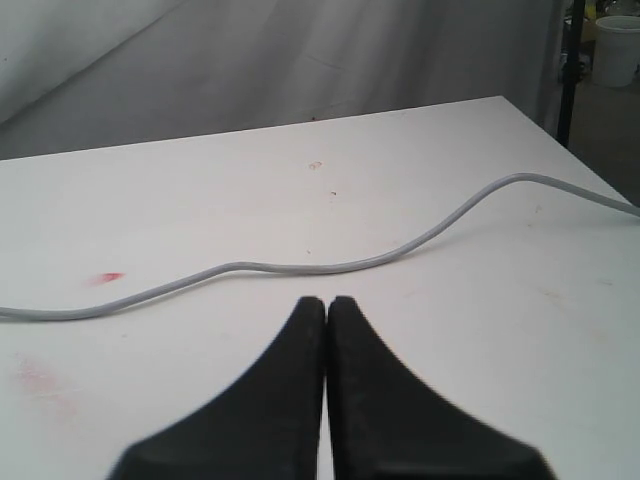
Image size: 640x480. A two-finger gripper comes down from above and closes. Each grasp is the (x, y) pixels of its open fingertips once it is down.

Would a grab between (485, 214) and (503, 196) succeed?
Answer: No

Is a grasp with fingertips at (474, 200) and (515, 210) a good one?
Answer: Yes

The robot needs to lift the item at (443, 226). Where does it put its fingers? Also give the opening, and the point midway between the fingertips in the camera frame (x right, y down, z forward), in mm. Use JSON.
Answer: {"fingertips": [[440, 207], [478, 232]], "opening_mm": 50, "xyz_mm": [127, -1, 449]}

